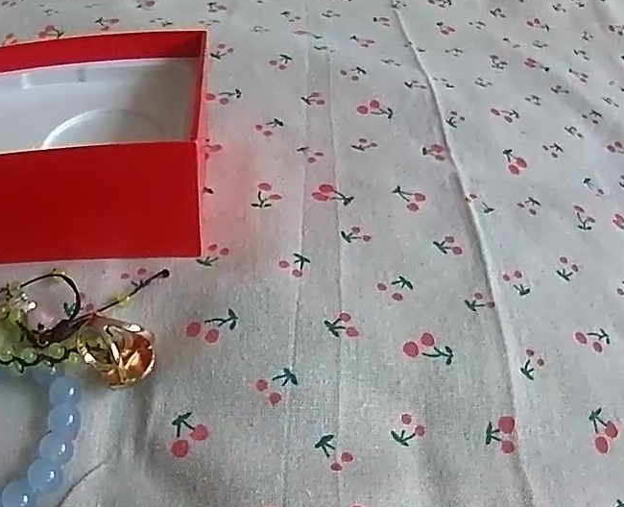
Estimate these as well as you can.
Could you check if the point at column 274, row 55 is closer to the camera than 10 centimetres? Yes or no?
No

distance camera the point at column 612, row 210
29.2 centimetres

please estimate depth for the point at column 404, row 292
23.3 centimetres

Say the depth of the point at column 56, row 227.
21.5 centimetres

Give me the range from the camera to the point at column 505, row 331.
22.5 centimetres

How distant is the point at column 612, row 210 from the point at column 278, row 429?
21.9 centimetres

